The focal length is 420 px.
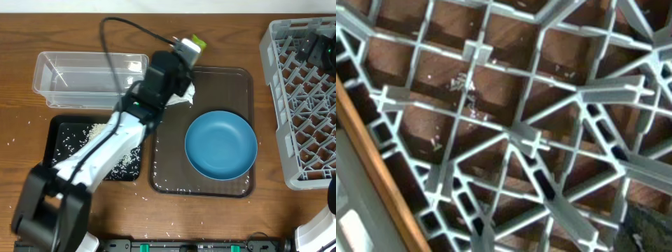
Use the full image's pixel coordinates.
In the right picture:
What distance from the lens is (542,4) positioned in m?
0.288

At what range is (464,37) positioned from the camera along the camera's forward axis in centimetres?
28.5

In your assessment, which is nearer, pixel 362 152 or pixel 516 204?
pixel 362 152

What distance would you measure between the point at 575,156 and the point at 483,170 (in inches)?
2.37

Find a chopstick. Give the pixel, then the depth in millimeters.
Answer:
(359,151), 261 millimeters

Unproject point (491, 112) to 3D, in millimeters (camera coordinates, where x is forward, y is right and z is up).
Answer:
(290, -10, 10)

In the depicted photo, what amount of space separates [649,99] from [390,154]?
0.167m

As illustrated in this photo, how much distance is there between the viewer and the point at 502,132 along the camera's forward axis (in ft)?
0.911

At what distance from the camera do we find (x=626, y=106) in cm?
29.3

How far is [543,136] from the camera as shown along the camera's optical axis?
28.9 cm

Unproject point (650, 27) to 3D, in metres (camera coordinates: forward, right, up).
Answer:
(0.291, 0.092, 0.064)

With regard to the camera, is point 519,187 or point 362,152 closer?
point 362,152

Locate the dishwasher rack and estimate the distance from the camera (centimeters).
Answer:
(514,55), 28.8 centimeters

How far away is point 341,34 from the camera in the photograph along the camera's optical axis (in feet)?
0.859

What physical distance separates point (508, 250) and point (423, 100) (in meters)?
0.112

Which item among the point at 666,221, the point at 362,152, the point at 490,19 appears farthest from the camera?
the point at 490,19

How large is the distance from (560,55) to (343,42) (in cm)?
14.7

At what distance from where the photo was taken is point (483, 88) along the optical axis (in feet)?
0.946

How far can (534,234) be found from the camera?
289 millimetres
